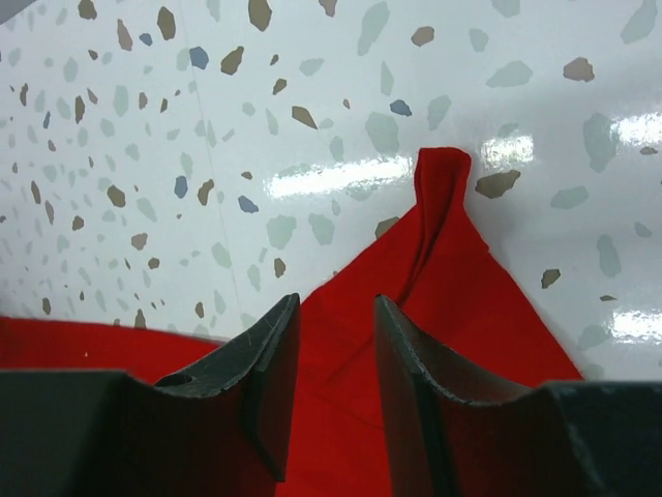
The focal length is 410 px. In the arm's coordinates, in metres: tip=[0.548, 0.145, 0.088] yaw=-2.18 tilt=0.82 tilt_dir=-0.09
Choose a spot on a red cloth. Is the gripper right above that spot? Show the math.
Red cloth: at (430, 263)
Spot straight below the gripper: (397, 268)
Error right in the image: about 0.016 m
Error up in the image: about 0.005 m
Image right, in the arm's axes = (cos(yaw), sin(yaw)) = (cos(-2.18), sin(-2.18)) = (-0.572, -0.820)
Image up, in the arm's axes = (-sin(yaw), cos(yaw)) = (0.820, -0.572)
Move = error right * image right + error up * image up = 0.016 * (-0.572, -0.820) + 0.005 * (0.820, -0.572) = (-0.005, -0.016) m
Target = tip + move = (0.548, 0.145) + (-0.005, -0.016) = (0.543, 0.129) m
Length of the move = sqrt((-0.005)^2 + (-0.016)^2) = 0.017 m
Lined up (within 0.02 m)? 0.017 < 0.02, so yes
